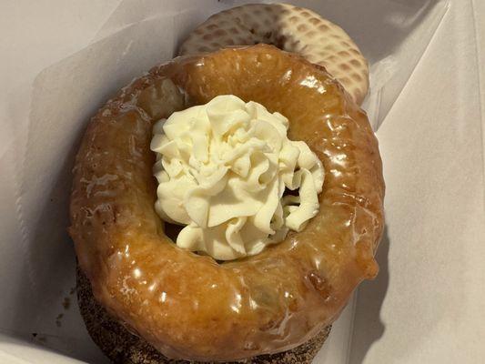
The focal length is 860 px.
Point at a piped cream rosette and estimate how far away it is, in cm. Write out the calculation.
Pixel: (232, 177)
Edges: (152, 139), (312, 216)
Size in pixels = sqrt((312 - 152)^2 + (216 - 139)^2) = 178 px
Real size: about 5.2 cm
Distance from the camera = focal length * real size / size in pixels = 860 * 5.2 / 178 = 25.1 cm
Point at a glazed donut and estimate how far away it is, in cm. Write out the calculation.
Pixel: (200, 282)
Edges: (96, 298), (367, 121)
Size in pixels = sqrt((367 - 96)^2 + (298 - 121)^2) = 324 px
Real size: about 9.3 cm
Distance from the camera = focal length * real size / size in pixels = 860 * 9.3 / 324 = 24.7 cm
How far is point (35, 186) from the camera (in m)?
0.252
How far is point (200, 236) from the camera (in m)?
0.249
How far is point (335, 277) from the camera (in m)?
0.247
